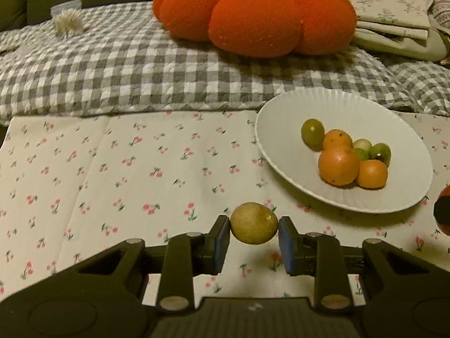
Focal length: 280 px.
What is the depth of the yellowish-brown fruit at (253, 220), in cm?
16.0
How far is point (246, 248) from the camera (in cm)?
22.8
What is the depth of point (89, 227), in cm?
22.4
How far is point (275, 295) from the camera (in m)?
0.20
